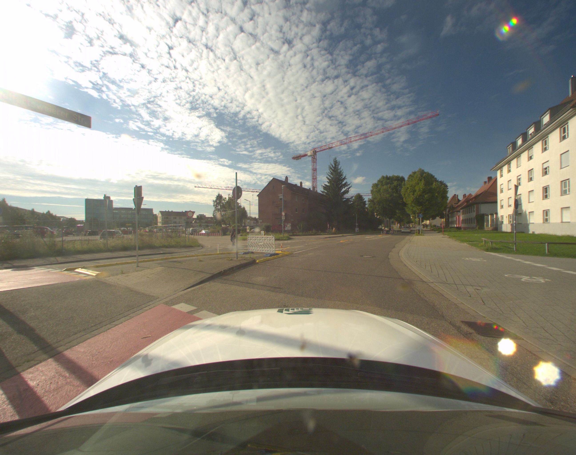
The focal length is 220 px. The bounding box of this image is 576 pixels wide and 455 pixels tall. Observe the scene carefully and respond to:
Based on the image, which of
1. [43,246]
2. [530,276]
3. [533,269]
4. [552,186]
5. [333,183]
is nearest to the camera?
[530,276]

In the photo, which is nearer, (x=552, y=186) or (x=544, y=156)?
(x=552, y=186)

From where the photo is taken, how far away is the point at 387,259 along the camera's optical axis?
10.2 m

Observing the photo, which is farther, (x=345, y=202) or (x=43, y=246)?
(x=345, y=202)

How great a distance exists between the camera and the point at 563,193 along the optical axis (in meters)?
21.8

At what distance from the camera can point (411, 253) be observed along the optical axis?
12.6m

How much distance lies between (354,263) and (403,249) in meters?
8.32

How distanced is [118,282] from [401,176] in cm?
7629

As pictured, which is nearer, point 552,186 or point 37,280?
point 37,280

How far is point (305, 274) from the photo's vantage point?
6.86m

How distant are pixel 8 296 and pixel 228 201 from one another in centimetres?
6873

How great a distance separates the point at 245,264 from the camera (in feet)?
27.6

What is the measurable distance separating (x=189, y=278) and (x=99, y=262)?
7.50m

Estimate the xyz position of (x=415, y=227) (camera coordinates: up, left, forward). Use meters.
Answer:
(-0.22, -20.14, 35.07)

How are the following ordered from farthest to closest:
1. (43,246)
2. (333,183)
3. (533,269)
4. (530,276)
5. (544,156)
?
(333,183)
(544,156)
(43,246)
(533,269)
(530,276)

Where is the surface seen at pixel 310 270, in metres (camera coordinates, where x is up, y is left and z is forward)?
(-1.53, -0.63, 7.45)

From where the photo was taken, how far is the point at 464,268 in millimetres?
7838

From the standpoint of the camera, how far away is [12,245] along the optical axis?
11718 mm

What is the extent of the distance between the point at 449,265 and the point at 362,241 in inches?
559

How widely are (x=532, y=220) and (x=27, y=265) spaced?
153ft

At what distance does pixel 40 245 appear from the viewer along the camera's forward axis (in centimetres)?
1253

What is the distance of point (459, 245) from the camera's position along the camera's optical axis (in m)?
16.2

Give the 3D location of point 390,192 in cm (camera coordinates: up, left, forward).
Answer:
(924, -2745, 6020)
